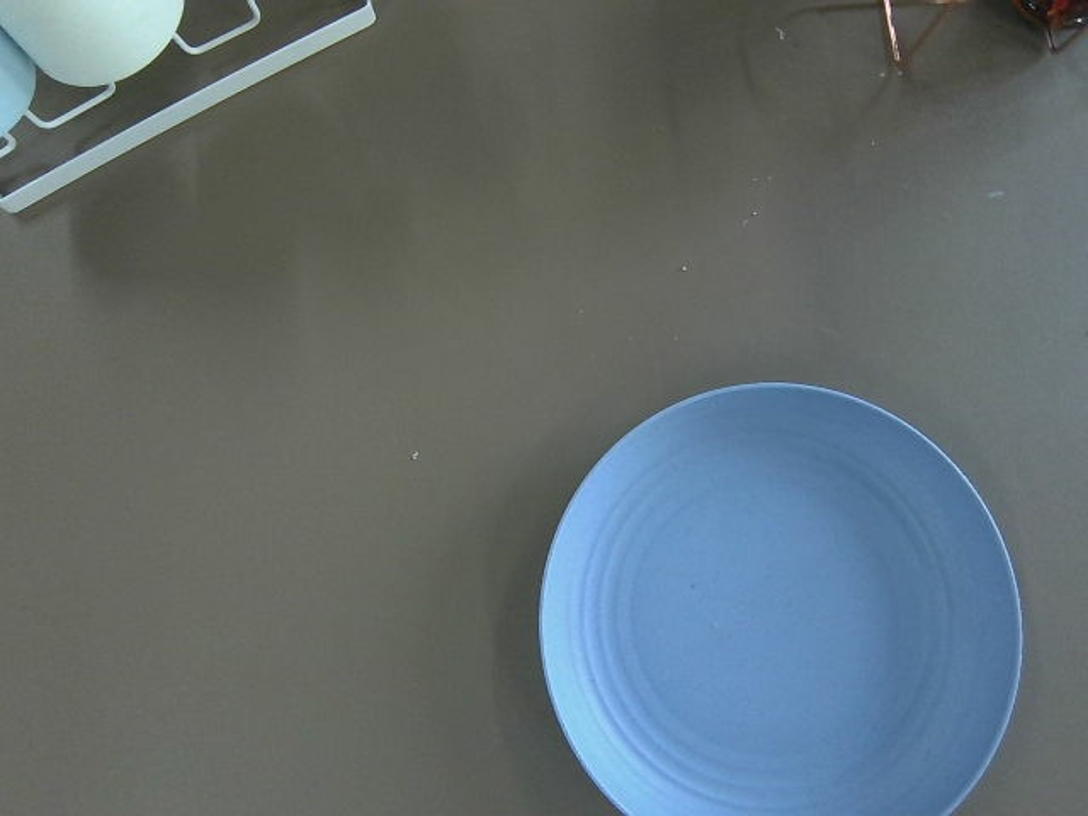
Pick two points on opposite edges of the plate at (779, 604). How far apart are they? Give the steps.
Physical size: about 22.7 cm
Edges: (541, 600), (1017, 600)
Apparent size = 1017 - 541 = 476 px
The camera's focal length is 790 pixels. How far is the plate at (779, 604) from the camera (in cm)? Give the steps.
Distance = focal length * physical size / apparent size = 790 * 22.7 / 476 = 37.7 cm
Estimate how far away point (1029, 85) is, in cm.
43.8
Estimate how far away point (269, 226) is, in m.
0.426
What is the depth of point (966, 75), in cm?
43.9
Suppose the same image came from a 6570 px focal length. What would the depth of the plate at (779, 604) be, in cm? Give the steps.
Distance = focal length * physical size / apparent size = 6570 * 22.7 / 476 = 313.3 cm
